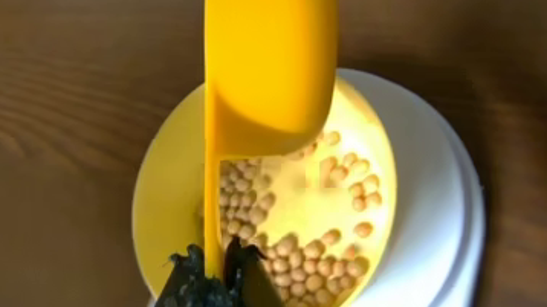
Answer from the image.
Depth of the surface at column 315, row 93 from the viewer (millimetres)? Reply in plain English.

Measured from the camera, the surface at column 315, row 93 is 105 millimeters away.

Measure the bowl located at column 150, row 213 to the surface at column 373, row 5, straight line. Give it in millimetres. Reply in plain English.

In the real scene, the bowl located at column 150, row 213 and the surface at column 373, row 5 are separated by 185 millimeters, point to point.

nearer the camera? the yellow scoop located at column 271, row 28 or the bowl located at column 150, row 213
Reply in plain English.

Between the yellow scoop located at column 271, row 28 and the bowl located at column 150, row 213, the one more in the foreground is the yellow scoop.

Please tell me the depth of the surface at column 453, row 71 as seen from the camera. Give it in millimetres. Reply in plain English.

The picture puts the surface at column 453, row 71 at a depth of 275 millimeters.

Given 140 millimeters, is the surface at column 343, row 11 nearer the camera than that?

no

